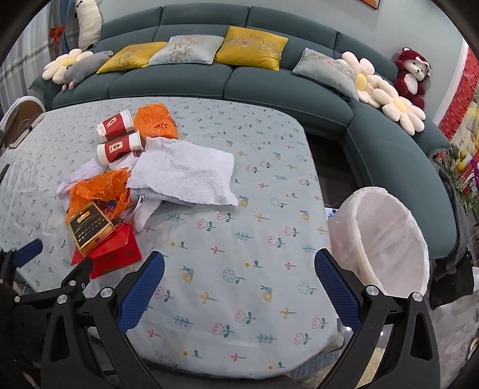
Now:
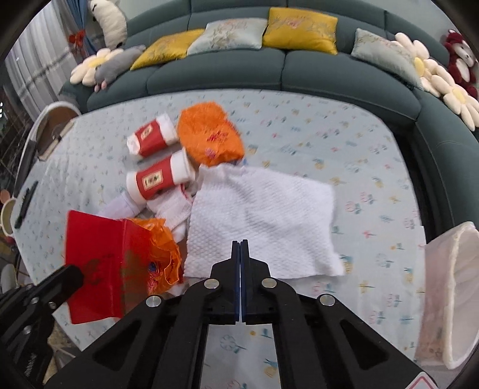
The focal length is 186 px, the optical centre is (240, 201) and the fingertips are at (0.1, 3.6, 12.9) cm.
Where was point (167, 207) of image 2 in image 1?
[122, 164]
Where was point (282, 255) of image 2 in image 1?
[192, 187]
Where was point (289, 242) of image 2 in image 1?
[197, 180]
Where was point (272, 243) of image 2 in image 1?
[186, 178]
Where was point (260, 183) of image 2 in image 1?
[182, 147]
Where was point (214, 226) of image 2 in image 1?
[150, 168]
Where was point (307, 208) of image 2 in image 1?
[212, 162]
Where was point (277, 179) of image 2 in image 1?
[194, 147]
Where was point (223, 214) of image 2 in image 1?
[156, 162]
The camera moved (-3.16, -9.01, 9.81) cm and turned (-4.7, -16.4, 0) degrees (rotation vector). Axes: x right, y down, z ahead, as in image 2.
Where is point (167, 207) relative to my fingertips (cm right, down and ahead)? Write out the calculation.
In image 1: (122, 164)
Lens distortion: too large to triangulate
Depth by eye ~ 19.7 cm
Right of the camera ~ -8.3 cm
Down from the camera ~ 0.7 cm
Offset = (right, down, depth) - fingertips = (-8.3, 0.7, 19.7) - (0.1, 3.6, 12.9) = (-8.4, -2.9, 6.8) cm
Is that point where the fingertips would close? no
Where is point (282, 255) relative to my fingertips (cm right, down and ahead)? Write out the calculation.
In image 1: (192, 187)
Lens distortion: small
With the camera's turn undone = (192, 187) rotated by (4.7, 16.4, 0) degrees = (246, 172)
Parallax in y = 172 - 255 = -83 px
Pixels from centre = 172 - 201 = -29 px
Depth = (focal length * move down - pixels from centre * move ahead) / parallax = (186 * (-9.01) - (-29) * 9.81) / (-83) = (-1675.86 - (-284.49)) / (-83) = -1391.37 / (-83) = 16.8 cm
Right of the camera ~ 3.9 cm
Down from the camera ~ 5.2 cm
Offset = (right, down, depth) - fingertips = (3.9, 5.2, 16.8) - (0.1, 3.6, 12.9) = (3.8, 1.6, 3.9) cm
Is that point where the fingertips would close? no
